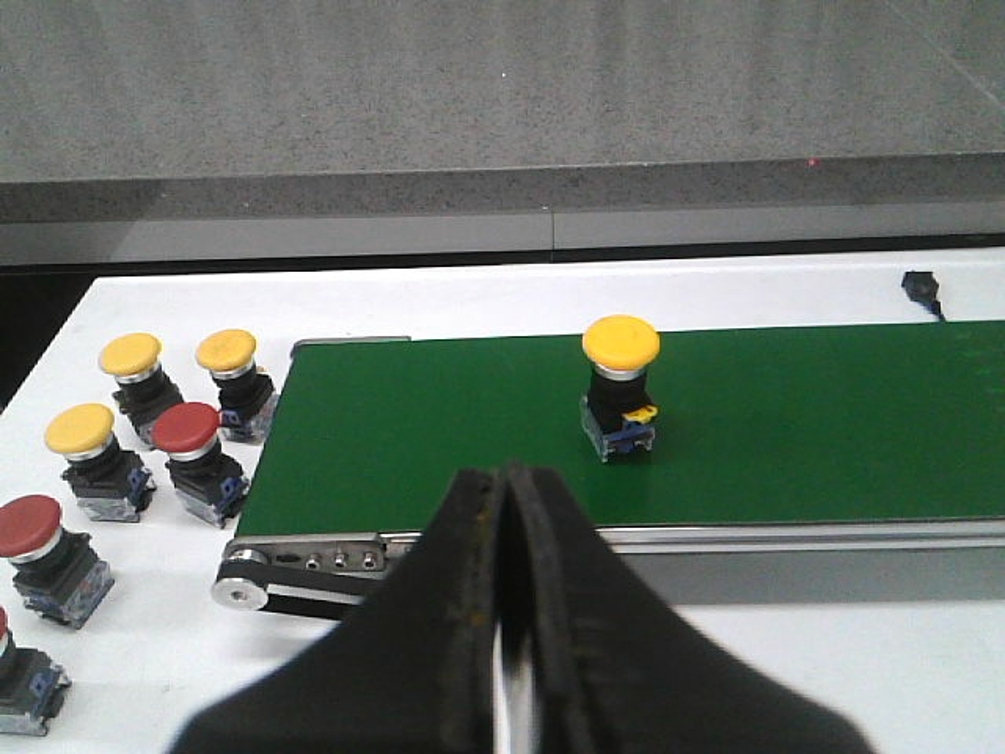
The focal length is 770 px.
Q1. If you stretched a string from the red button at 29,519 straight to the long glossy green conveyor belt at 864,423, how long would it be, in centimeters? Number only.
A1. 44.9

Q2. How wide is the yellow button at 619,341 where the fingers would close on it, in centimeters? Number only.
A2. 3.8

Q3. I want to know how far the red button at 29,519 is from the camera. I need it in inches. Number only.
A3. 15.8

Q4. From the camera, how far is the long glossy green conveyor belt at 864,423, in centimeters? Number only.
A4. 42.9

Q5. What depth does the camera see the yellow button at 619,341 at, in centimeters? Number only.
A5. 39.5

